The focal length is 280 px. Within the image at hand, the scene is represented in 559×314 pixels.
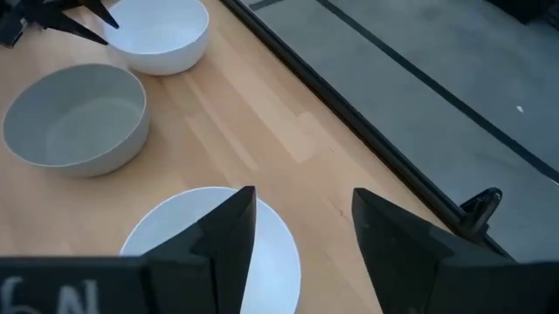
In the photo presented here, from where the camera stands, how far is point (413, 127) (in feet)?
4.998

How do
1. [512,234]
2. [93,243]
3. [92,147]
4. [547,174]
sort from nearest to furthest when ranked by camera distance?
[93,243], [92,147], [512,234], [547,174]

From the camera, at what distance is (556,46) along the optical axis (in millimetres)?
1936

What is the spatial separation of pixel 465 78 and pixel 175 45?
6.069 ft

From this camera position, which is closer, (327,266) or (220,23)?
(327,266)

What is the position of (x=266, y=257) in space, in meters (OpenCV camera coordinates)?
(-0.012, 0.109, 0.306)

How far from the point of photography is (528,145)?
1502 millimetres

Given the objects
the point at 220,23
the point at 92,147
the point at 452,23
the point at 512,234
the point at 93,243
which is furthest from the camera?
the point at 452,23

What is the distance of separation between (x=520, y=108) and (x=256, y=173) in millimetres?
1937

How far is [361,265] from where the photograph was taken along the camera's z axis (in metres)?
0.322

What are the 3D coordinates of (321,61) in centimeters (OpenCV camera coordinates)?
(27.0, -58.8, 174.4)

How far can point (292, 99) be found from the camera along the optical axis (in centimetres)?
43.7

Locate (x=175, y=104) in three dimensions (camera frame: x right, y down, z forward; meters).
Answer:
(-0.152, -0.079, 0.422)

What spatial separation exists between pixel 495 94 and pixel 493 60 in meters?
0.316

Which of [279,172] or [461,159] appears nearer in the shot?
[279,172]

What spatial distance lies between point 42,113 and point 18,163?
0.229ft

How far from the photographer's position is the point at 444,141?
1489 mm

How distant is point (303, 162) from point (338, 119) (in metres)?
0.092

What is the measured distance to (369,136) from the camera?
0.394 meters

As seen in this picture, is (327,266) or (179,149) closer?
(327,266)

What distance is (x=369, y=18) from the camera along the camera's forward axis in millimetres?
1979

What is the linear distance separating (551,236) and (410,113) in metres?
0.829

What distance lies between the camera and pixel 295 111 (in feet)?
1.401
